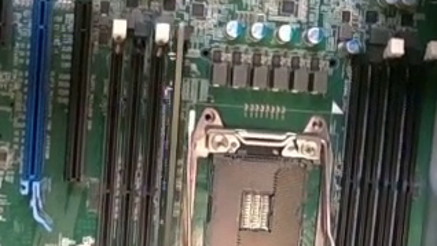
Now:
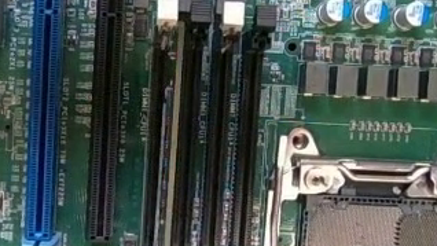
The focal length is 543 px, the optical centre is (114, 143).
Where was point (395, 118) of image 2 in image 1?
[274, 103]
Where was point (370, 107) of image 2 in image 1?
[258, 95]
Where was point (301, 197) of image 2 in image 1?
[210, 155]
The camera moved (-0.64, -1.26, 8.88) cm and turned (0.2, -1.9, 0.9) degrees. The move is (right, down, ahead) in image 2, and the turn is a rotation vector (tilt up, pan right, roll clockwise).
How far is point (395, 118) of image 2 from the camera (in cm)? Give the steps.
Match in image 1: (274, 103)
Lens distortion: small
With the camera's turn undone = (274, 103) rotated by (-0.2, 1.9, -0.9) degrees = (293, 102)
Disparity in x = 293 − 395 = -102 px
Pixels from centre = 293 − 114 = 179 px
Depth = (focal length × move right − pixels from centre × move ahead) / disparity = (543 × (-0.64) − 179 × 8.88) / (-102) = (-347.52 − 1589.52) / (-102) = -1937.04 / (-102) = 19.0 cm
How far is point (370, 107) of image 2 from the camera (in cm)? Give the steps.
Match in image 1: (258, 95)
Lens distortion: small
With the camera's turn undone = (258, 95) rotated by (-0.2, 1.9, -0.9) degrees = (277, 94)
Disparity in x = 277 − 370 = -93 px
Pixels from centre = 277 − 114 = 163 px
Depth = (focal length × move right − pixels from centre × move ahead) / disparity = (543 × (-0.64) − 163 × 8.88) / (-93) = (-347.52 − 1447.44) / (-93) = -1794.96 / (-93) = 19.3 cm
